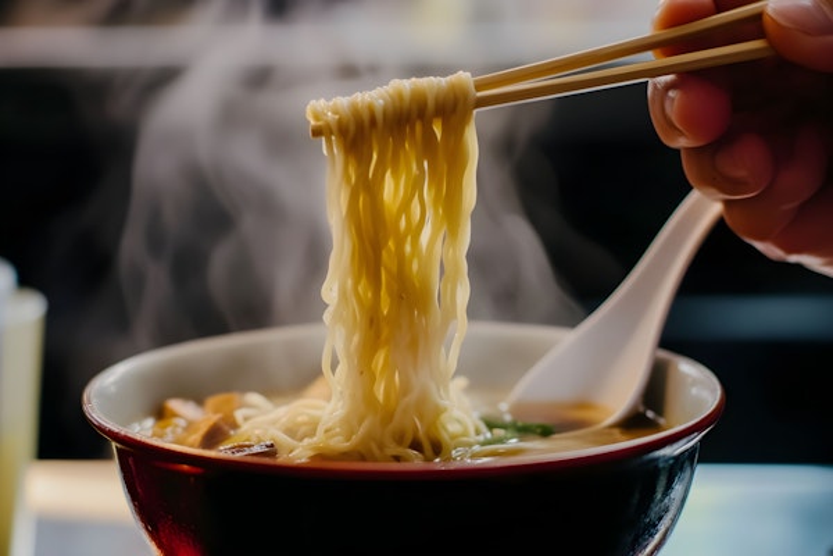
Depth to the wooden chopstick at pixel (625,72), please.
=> 357 mm.
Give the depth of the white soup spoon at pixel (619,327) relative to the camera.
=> 436 mm.
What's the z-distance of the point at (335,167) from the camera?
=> 386 mm.
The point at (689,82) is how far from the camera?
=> 381 mm.
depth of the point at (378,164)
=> 386 mm.
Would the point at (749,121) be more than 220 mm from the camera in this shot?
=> Yep.
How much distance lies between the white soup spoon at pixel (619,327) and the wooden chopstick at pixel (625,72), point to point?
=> 105 mm.
